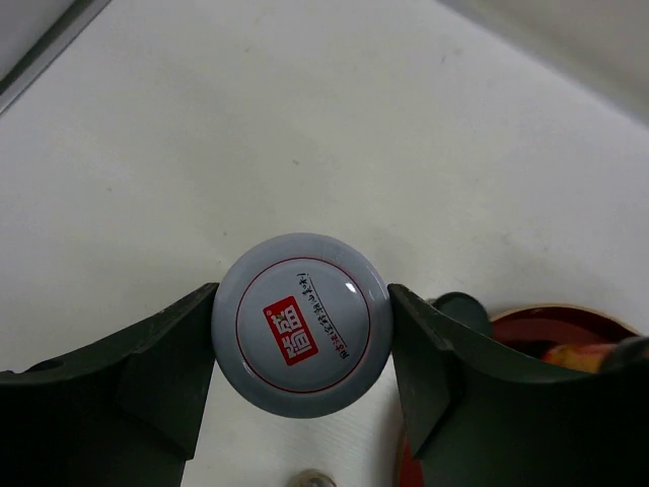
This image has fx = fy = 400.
**In this image, is the round pale-lidded jar at x=304, y=326 over 6 cm away from the camera?**
Yes

**Could you estimate how far the surface at x=178, y=194 is from the camera in centimetres?**
Roughly 32.5 cm

**Would you say the surface at x=178, y=421 or the surface at x=91, y=240 is farther from the camera?**
The surface at x=91, y=240

